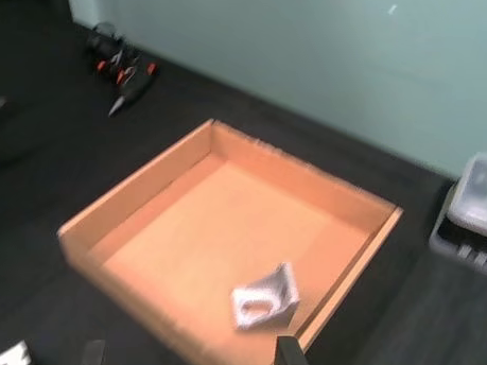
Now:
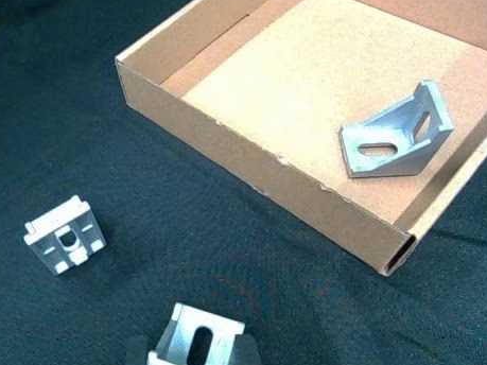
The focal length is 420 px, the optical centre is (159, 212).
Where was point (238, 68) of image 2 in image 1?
[158, 231]
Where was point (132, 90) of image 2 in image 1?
[69, 254]
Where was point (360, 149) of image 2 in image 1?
[245, 307]
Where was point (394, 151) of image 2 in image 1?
[268, 310]
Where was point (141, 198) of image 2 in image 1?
[72, 347]
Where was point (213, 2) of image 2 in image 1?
[139, 181]
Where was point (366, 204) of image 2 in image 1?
[246, 355]
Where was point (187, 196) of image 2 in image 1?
[109, 345]
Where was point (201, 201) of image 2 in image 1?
[119, 350]
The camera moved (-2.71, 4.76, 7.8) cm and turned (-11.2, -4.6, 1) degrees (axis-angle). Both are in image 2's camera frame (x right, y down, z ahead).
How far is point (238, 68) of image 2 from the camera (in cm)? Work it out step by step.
In image 1: (158, 231)
Lens distortion: small
Without the rotation = (158, 231) rotated by (11.2, 4.6, -1) degrees = (192, 148)
Disparity in y = 148 - 68 = 80 px
Pixels from centre = 148 - 212 = -64 px
Depth = (focal length · move down - pixels from centre · move ahead) / disparity = (420 · 4.76 - (-64) · 7.8) / 80 = (1999.2 - (-499.2)) / 80 = 2498.4 / 80 = 31.2 cm
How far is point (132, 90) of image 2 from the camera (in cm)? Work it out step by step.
In image 1: (69, 254)
Lens distortion: small
Without the rotation = (69, 254) rotated by (11.2, 4.6, -1) degrees = (104, 173)
Disparity in y = 173 - 90 = 83 px
Pixels from centre = 173 - 212 = -39 px
Depth = (focal length · move down - pixels from centre · move ahead) / disparity = (420 · 4.76 - (-39) · 7.8) / 83 = (1999.2 - (-304.2)) / 83 = 2303.4 / 83 = 27.8 cm
